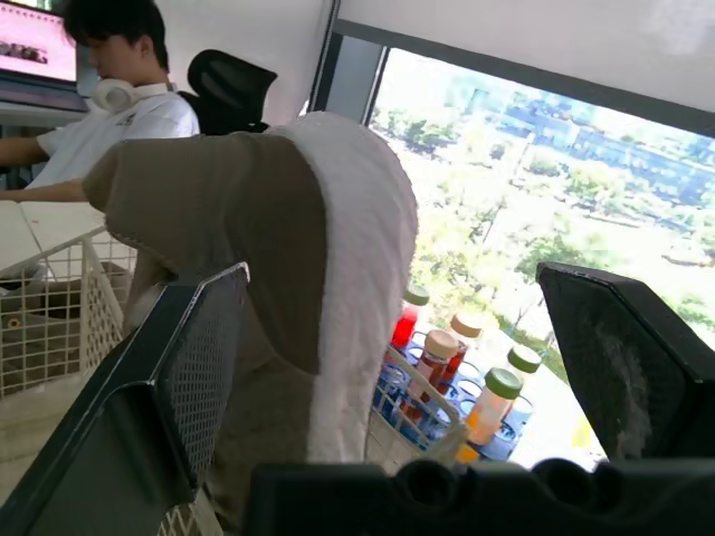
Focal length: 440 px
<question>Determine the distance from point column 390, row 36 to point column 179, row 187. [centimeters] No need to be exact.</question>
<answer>Best guess: 92 centimeters.</answer>
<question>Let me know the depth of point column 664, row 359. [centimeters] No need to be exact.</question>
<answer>Point column 664, row 359 sits about 6 centimeters away.</answer>
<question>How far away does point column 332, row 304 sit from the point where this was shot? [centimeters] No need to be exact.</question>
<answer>Maybe 16 centimeters.</answer>
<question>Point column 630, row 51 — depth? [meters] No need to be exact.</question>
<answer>About 0.63 meters from the camera.</answer>
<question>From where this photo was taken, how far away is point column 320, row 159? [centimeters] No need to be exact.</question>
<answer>That's 17 centimeters.</answer>
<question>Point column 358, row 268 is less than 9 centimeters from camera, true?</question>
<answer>No.</answer>
